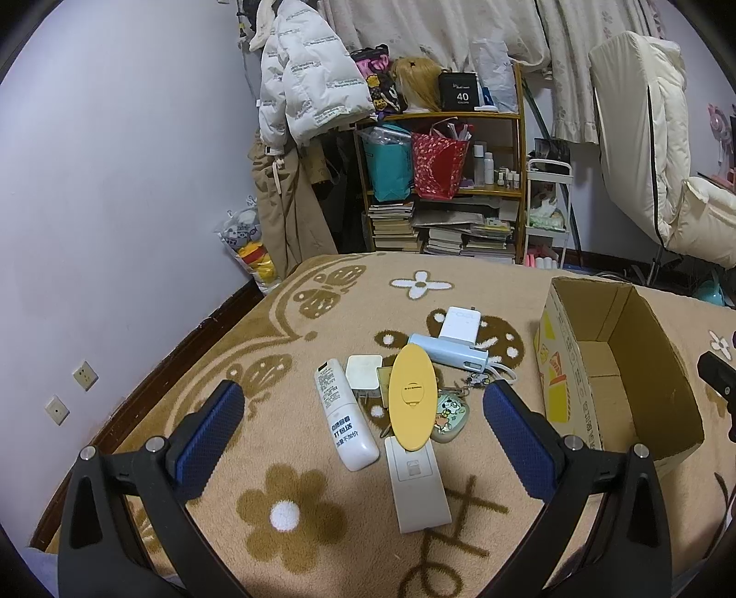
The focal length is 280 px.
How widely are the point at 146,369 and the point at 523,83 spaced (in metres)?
2.07

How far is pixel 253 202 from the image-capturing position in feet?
4.25

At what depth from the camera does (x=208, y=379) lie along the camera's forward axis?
1.321 feet

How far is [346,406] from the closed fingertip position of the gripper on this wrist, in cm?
18.6

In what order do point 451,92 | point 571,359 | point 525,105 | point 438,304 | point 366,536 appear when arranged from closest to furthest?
point 366,536 → point 571,359 → point 438,304 → point 451,92 → point 525,105

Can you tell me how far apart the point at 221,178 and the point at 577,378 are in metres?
1.41

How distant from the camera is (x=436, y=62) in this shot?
874 millimetres

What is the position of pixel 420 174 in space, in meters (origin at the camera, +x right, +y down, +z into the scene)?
(0.214, -0.476, 0.983)

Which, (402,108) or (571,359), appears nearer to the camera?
(571,359)

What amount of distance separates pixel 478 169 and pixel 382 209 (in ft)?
1.51

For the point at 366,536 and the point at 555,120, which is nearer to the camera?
the point at 366,536

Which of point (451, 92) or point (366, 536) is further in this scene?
point (451, 92)

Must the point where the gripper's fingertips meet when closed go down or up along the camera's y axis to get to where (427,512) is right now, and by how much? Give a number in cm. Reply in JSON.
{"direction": "down", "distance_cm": 16.1}

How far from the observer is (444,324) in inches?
15.36

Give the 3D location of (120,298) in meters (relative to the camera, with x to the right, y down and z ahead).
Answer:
(-0.922, -0.008, 0.782)

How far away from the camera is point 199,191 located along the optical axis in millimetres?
1030

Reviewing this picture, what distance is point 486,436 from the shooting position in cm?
26.8

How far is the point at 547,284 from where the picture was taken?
468 mm

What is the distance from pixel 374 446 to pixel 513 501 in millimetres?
159

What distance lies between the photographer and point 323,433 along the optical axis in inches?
11.93

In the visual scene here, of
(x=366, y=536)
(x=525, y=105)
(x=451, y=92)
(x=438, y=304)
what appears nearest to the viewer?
(x=366, y=536)

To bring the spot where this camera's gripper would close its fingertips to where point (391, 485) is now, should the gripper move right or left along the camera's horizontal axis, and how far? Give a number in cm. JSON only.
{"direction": "right", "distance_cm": 2.7}

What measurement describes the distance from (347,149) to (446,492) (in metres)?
1.32

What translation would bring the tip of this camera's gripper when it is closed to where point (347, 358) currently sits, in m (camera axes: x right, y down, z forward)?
(-0.022, 0.045, 0.261)

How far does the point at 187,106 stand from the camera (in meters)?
0.85

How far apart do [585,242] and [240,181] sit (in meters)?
1.81

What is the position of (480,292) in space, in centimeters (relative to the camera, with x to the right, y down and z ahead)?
(20.7, -1.5, 47.7)
